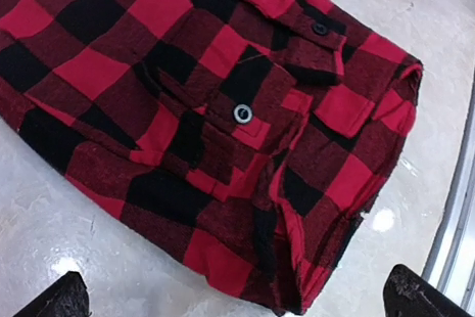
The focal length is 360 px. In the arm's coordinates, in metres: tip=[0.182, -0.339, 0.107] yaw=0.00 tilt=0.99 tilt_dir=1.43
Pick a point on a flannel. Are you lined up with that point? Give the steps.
Flannel: pixel (212, 101)
Going straight down, the gripper lands at: (197, 297)
Gap right in the image: about 0.005 m
Gap up in the image: about 0.112 m
Image right, in the arm's axes = (cos(yaw), sin(yaw)) = (cos(0.00), sin(0.00)) = (1.000, 0.000)
Image up, in the arm's axes = (-sin(yaw), cos(yaw)) = (0.000, 1.000)
Move = gap right * image right + gap up * image up = 0.005 * (1.000, 0.000) + 0.112 * (0.000, 1.000) = (0.005, 0.112) m
New position = tip + move = (0.182, -0.339) + (0.005, 0.112) = (0.187, -0.227) m
Distance to move = sqrt(0.005^2 + 0.112^2) = 0.112 m
Lined up (within 0.02 m)? 0.112 >= 0.02, so no
